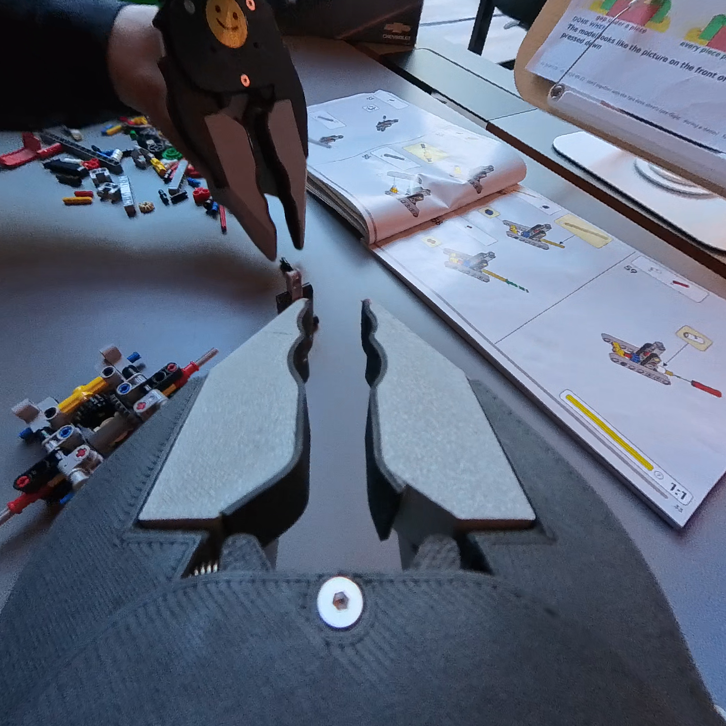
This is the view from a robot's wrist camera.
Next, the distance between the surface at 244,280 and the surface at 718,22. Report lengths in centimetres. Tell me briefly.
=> They're about 40.7cm apart.
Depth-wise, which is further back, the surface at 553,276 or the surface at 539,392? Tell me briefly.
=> It would be the surface at 553,276.
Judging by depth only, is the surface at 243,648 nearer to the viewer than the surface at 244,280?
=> yep
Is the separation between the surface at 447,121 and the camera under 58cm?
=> yep
